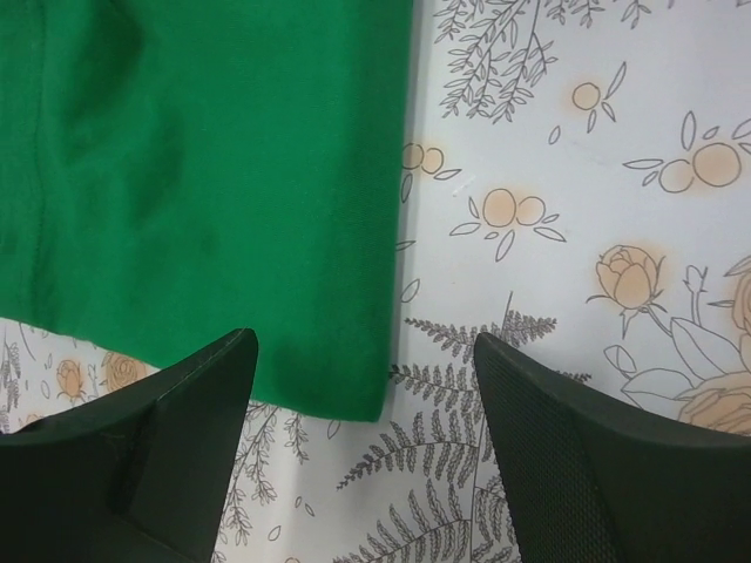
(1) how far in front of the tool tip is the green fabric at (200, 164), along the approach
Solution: approx. 3 in
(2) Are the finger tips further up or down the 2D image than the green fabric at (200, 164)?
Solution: down
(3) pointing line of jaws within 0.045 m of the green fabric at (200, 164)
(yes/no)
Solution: no
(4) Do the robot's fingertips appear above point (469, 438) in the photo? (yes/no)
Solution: yes
